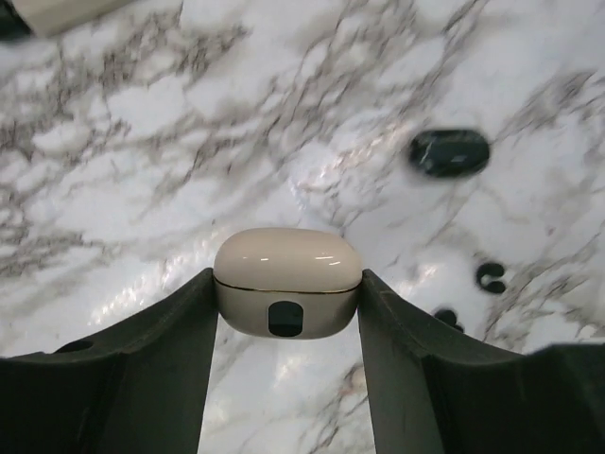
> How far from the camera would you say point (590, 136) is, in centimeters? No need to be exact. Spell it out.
thirty-three centimetres
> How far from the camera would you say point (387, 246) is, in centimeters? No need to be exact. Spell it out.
thirty centimetres
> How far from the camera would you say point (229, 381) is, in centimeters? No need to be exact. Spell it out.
twenty-eight centimetres
